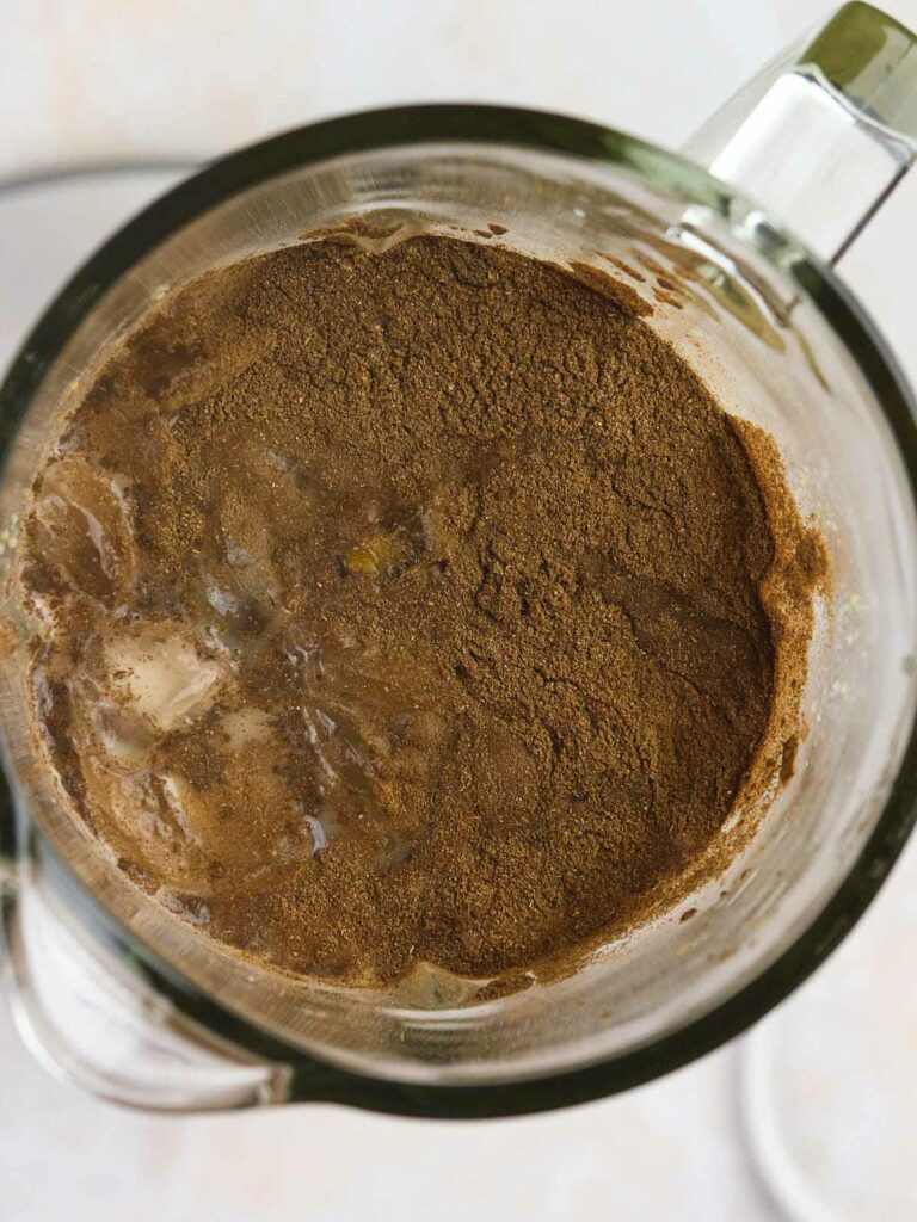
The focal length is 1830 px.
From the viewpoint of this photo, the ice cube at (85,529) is 10.9 in away.
